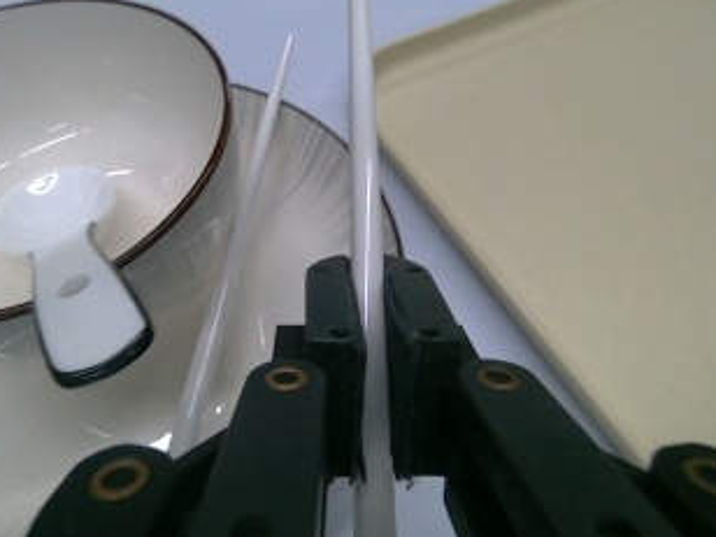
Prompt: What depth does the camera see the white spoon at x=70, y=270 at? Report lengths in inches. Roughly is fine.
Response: The depth of the white spoon at x=70, y=270 is 4 inches.

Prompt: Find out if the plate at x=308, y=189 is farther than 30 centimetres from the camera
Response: No.

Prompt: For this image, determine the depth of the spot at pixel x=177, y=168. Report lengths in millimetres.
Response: The distance between the lens and the spot at pixel x=177, y=168 is 168 millimetres.

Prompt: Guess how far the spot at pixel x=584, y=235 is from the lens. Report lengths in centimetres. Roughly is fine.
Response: In camera coordinates, the spot at pixel x=584, y=235 has a depth of 20 centimetres.

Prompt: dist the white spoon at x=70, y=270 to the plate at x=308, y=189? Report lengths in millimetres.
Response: A straight line from the white spoon at x=70, y=270 to the plate at x=308, y=189 would be 108 millimetres long.

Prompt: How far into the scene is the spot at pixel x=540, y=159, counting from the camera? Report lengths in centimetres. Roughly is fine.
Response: The spot at pixel x=540, y=159 lies at roughly 22 centimetres from the camera.

